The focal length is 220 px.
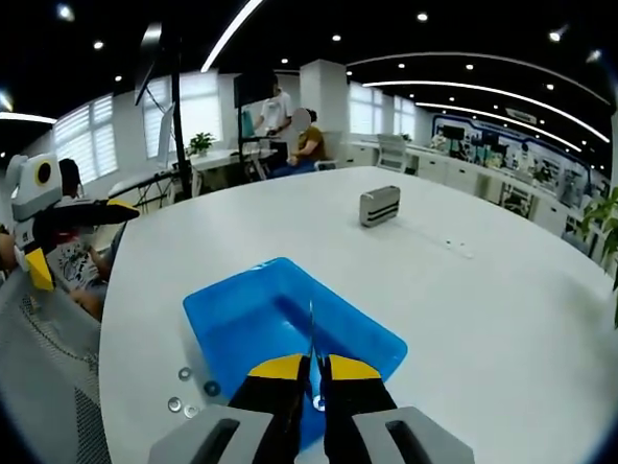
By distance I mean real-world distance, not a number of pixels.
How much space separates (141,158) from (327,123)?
343.8 cm

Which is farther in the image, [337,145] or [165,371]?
[337,145]

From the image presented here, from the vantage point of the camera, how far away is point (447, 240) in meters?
0.384

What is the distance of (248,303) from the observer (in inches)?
8.94

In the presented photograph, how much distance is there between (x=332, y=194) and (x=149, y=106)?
4310 millimetres

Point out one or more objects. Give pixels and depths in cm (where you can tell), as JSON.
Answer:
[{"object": "tweezers", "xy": [312, 331]}, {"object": "container", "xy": [238, 310], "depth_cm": 22.0}]

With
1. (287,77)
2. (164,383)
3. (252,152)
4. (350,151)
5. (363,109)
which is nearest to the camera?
(164,383)

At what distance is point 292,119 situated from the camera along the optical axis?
2107 millimetres

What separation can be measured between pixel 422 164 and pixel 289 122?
1.605m

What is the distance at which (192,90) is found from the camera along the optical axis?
3.065 m

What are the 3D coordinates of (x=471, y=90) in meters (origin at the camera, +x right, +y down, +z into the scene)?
(3.667, -3.367, 3.235)

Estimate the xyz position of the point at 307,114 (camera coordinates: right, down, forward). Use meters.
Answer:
(-0.020, -1.185, 2.000)

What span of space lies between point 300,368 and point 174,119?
936 mm

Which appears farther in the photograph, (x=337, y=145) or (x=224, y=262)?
(x=337, y=145)

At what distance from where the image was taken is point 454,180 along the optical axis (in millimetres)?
2012

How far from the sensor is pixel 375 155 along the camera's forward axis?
2.871 metres

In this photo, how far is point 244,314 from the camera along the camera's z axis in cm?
22.5

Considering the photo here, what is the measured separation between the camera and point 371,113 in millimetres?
4959
